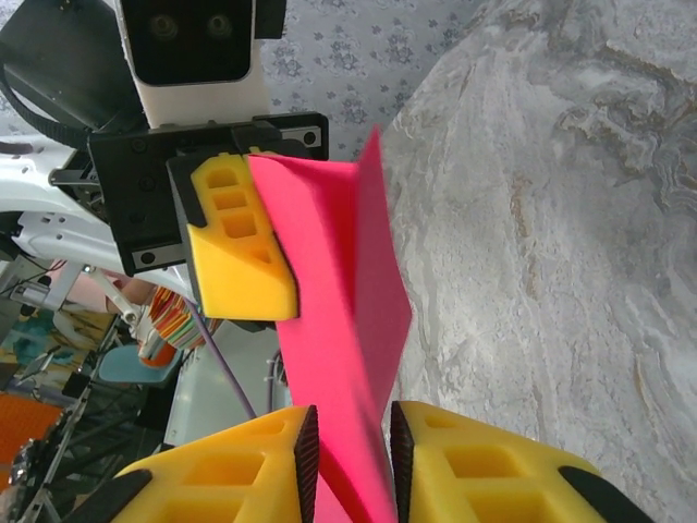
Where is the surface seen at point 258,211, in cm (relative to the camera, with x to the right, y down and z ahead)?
(-3.0, -1.6, 13.9)

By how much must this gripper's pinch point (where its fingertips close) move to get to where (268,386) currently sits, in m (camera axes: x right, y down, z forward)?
(-0.109, 0.129, 0.468)

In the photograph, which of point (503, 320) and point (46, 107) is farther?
point (503, 320)

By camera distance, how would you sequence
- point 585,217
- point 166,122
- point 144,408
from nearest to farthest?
point 166,122 → point 585,217 → point 144,408

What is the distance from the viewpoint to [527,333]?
0.281 m

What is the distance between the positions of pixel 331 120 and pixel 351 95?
0.166ft

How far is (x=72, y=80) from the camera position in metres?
0.198

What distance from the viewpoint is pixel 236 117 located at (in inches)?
7.05

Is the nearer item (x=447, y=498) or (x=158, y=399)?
(x=447, y=498)

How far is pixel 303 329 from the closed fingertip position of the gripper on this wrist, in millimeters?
38

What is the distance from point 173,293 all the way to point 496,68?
71.9 centimetres

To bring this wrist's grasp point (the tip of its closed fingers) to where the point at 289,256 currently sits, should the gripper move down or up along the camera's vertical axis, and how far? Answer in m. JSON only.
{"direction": "up", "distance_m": 0.037}

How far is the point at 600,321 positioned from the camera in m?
0.244

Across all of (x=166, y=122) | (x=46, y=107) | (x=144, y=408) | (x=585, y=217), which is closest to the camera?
(x=166, y=122)

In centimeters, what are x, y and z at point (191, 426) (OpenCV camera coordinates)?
(-29.5, 30.6, 78.5)

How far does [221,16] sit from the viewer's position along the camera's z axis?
144mm

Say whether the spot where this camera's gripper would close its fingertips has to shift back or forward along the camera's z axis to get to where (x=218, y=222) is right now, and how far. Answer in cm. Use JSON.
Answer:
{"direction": "forward", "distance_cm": 4.1}

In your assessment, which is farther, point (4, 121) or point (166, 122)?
point (4, 121)

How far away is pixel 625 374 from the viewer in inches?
8.72

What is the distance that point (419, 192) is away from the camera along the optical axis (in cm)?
47.5

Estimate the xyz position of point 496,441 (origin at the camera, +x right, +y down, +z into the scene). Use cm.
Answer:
(2.5, 3.0, 7.1)

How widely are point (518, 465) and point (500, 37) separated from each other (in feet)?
1.719

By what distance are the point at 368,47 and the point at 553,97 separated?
36.5cm

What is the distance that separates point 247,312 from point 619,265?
0.735 ft

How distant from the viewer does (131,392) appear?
3.233m

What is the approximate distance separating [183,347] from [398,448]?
36.69 inches

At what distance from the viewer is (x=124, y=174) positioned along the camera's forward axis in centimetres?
16.3
